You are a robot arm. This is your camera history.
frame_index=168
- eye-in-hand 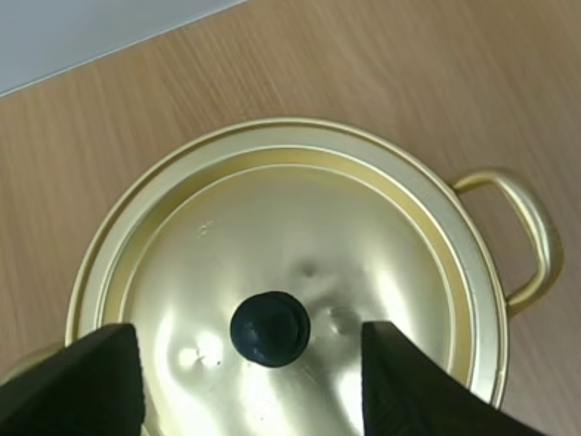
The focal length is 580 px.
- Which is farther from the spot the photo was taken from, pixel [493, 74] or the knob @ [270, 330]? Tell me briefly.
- Farther: pixel [493, 74]
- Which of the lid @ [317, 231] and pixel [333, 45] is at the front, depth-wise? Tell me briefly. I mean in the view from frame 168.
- Closer: the lid @ [317, 231]
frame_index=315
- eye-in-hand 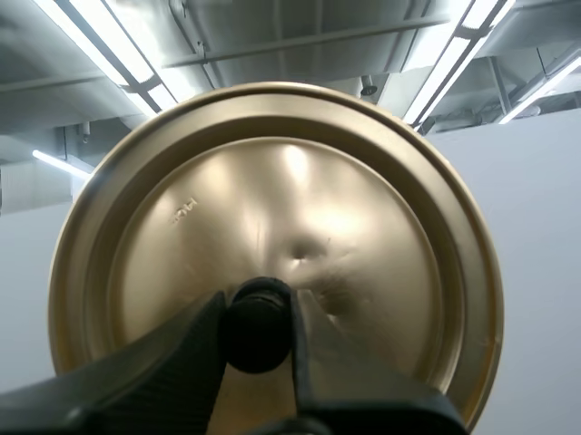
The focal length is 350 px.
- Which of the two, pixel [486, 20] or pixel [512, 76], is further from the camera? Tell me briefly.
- The farther one is pixel [512, 76].
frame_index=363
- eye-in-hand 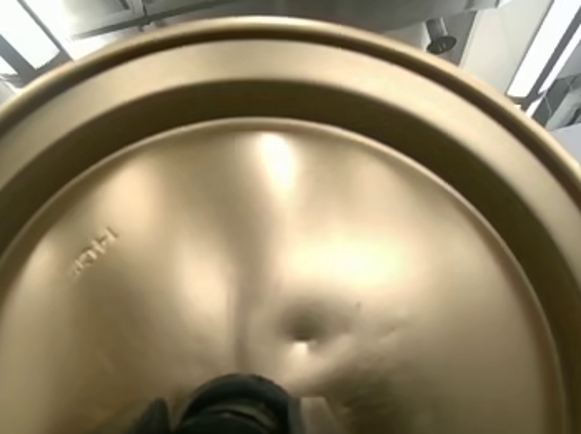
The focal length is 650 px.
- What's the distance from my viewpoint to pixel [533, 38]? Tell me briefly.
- 255.5 cm, roughly.
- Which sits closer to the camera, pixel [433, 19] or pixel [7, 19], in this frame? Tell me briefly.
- Pixel [7, 19] is the nearer one.
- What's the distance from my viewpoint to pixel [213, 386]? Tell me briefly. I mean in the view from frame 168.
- About 22.3 cm from the camera.
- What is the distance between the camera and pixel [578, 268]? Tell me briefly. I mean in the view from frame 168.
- Looks like 27.7 cm.
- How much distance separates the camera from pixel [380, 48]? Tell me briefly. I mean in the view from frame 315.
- That's 208.0 cm.
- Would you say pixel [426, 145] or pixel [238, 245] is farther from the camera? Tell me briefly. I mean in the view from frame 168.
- Pixel [426, 145] is deeper.
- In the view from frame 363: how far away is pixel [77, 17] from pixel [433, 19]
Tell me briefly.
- It's about 135.6 cm.
